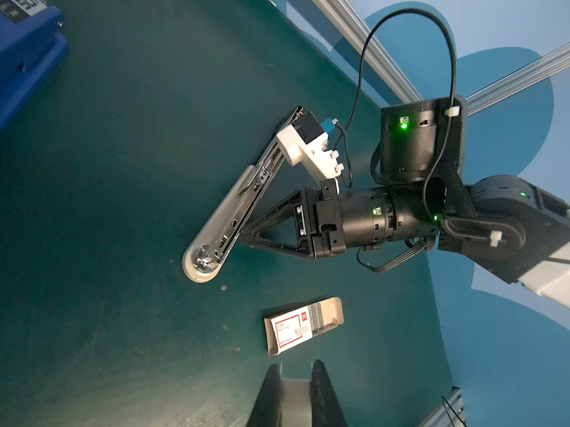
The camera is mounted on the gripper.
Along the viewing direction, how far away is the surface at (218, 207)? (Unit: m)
0.268
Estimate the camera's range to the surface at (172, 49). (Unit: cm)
28.2
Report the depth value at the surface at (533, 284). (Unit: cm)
17.6
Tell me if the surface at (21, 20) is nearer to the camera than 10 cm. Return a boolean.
false
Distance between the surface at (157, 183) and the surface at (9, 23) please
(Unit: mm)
122
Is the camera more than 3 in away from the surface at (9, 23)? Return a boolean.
true
